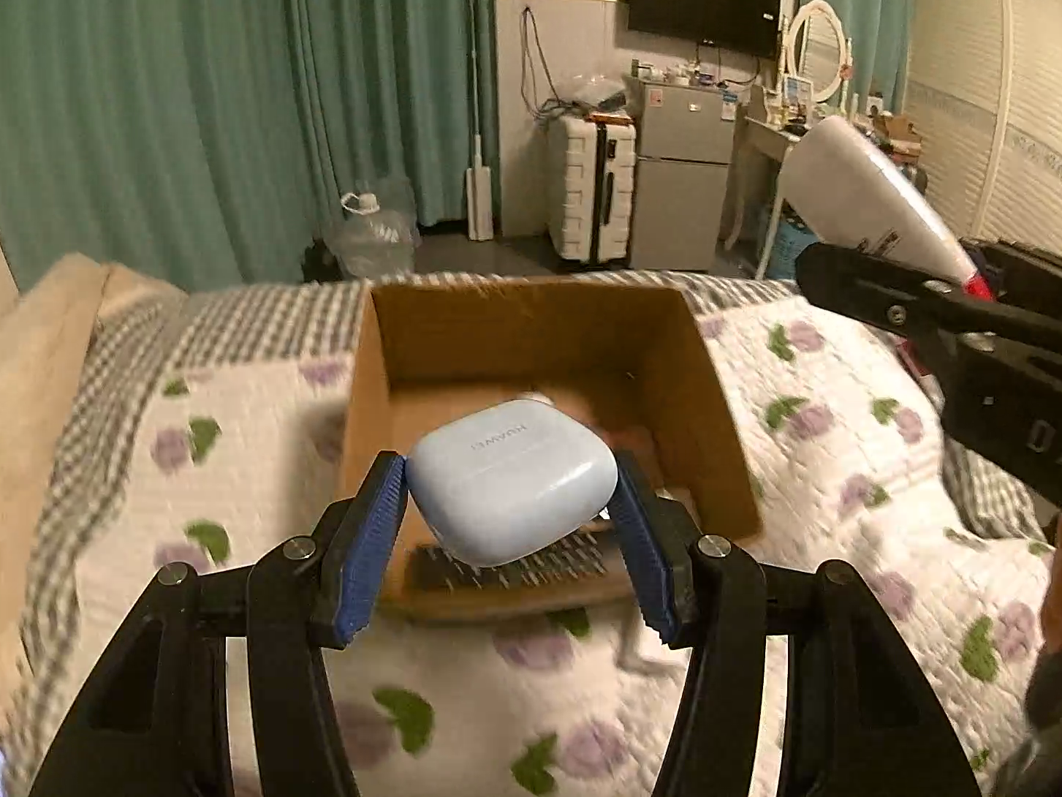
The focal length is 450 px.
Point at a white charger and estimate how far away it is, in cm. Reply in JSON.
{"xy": [503, 481], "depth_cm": 9.7}
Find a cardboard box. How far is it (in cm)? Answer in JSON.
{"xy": [620, 359], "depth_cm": 36.7}
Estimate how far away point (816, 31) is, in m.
1.34
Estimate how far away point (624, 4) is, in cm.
147.4
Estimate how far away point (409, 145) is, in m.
1.94
